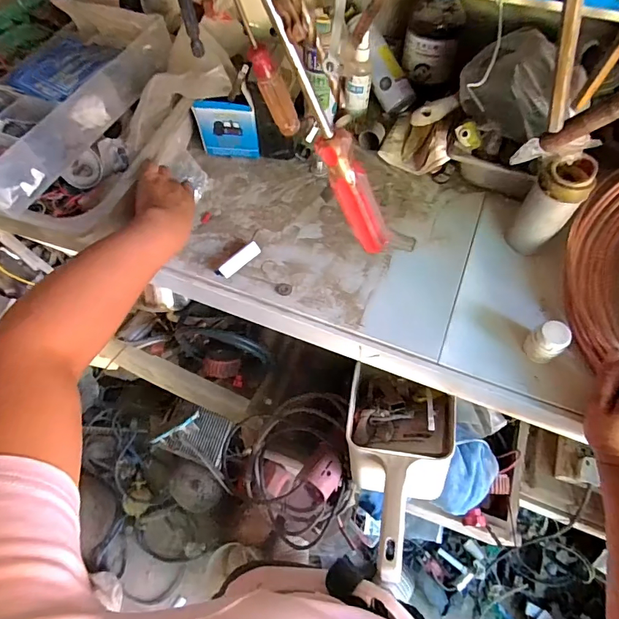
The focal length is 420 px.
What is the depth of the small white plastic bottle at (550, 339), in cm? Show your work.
Edge pixels: (527, 356), (568, 326)
Physical size: about 5.6 cm
Size in the image = sqrt((568 - 527)^2 + (356 - 326)^2) = 51 px
Depth = focal length * physical size / size in the image = 420 * 5.6 / 51 = 46.1 cm
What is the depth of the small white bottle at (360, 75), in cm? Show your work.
Edge pixels: (363, 36), (363, 114)
Physical size: about 11.8 cm
Size in the image = 114 - 36 = 78 px
Depth = focal length * physical size / size in the image = 420 * 11.8 / 78 = 63.5 cm
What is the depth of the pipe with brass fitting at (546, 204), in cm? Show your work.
Edge pixels: (580, 154), (525, 254)
Physical size: about 13.9 cm
Size in the image = sqrt((580 - 525)^2 + (254 - 154)^2) = 114 px
Depth = focal length * physical size / size in the image = 420 * 13.9 / 114 = 51.2 cm
